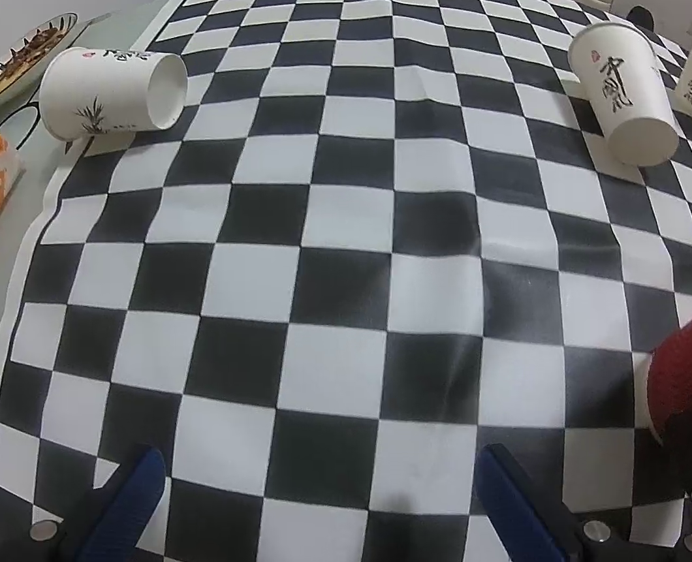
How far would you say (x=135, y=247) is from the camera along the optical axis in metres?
0.205

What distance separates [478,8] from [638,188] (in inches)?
9.07

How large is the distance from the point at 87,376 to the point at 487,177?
0.244 metres

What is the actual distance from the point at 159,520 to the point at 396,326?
0.467ft

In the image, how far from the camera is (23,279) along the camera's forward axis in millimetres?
203

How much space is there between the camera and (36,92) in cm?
31.4

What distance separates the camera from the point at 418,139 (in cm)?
22.8

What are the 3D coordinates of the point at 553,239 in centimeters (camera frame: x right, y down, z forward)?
(11.3, -2.5, 19.8)

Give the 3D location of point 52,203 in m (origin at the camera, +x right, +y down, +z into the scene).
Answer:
(-0.206, -0.063, 0.227)

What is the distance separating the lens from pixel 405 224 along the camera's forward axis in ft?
0.665

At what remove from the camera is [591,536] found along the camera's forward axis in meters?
0.062

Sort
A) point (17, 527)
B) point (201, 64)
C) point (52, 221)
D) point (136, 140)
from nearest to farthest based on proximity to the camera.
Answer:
point (17, 527)
point (52, 221)
point (136, 140)
point (201, 64)

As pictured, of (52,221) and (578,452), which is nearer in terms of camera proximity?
(578,452)

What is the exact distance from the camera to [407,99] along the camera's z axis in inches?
9.66

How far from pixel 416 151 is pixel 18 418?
28.0cm

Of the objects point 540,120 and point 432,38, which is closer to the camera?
point 540,120

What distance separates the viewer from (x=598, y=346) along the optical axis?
0.564ft

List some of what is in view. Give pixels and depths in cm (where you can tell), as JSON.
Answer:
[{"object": "white cup", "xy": [625, 95]}, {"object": "checkered tablecloth", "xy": [315, 281], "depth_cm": 19.1}]
